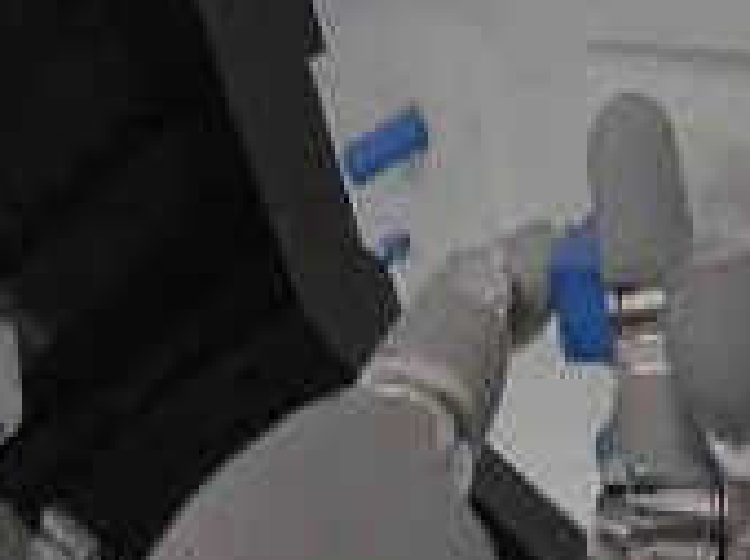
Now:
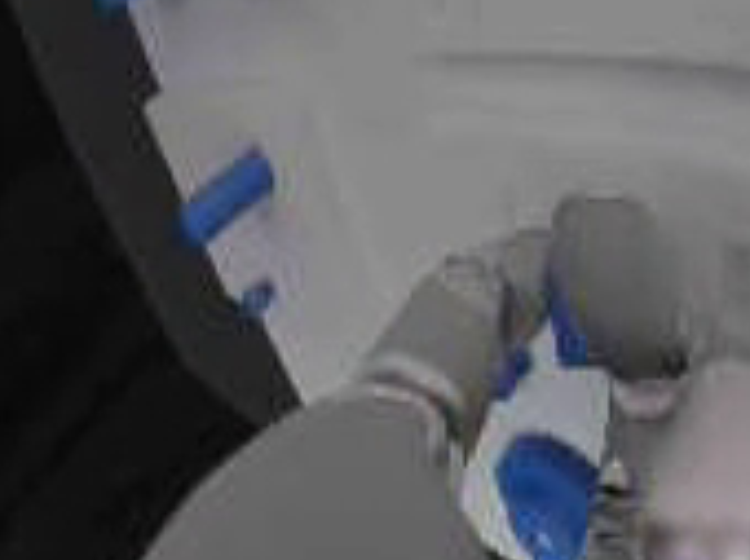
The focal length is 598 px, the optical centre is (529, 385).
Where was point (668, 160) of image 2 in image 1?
out of view
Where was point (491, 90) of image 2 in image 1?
[637, 80]
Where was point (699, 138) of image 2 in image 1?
out of view
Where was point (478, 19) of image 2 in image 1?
[631, 14]
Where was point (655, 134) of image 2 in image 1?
out of view
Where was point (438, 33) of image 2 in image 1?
[595, 23]
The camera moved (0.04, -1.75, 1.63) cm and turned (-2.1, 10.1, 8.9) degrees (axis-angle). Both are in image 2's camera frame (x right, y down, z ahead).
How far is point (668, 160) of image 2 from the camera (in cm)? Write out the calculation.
Match in image 1: out of view, so can't triangulate
Depth ≈ 11.5 cm
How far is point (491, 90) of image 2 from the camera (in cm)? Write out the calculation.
Match in image 1: (637, 80)
Lens distortion: too large to triangulate
Depth ≈ 14.0 cm
